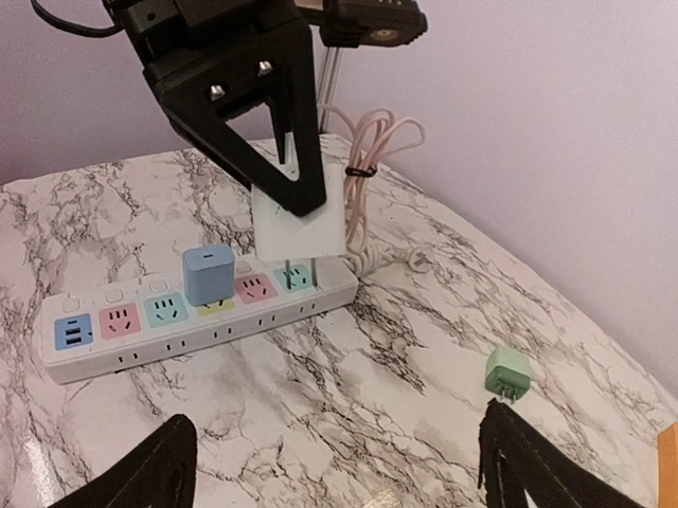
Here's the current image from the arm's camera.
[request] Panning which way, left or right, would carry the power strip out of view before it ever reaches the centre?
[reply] Right.
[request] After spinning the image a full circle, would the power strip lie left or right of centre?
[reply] Left.
